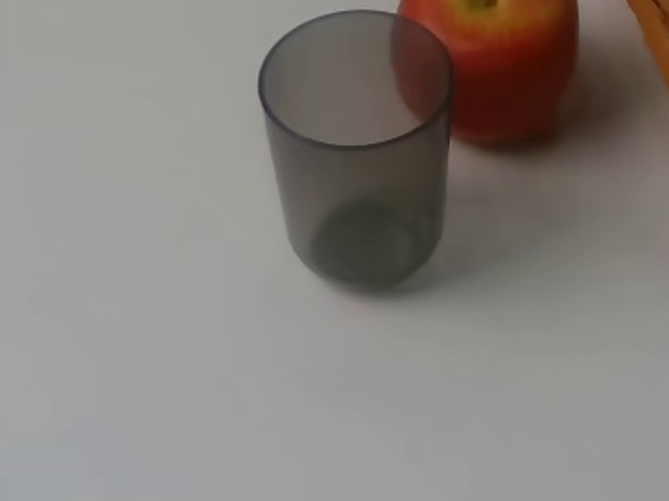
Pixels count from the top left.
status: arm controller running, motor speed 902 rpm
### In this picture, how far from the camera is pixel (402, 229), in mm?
421

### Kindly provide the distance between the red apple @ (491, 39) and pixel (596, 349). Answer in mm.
129

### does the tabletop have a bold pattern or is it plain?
it's plain, with no bold pattern on it.

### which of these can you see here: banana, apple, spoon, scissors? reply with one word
apple

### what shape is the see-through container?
it's roughly a cylinder with a round open top.

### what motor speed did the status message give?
the motor speed given was 902 rpm.

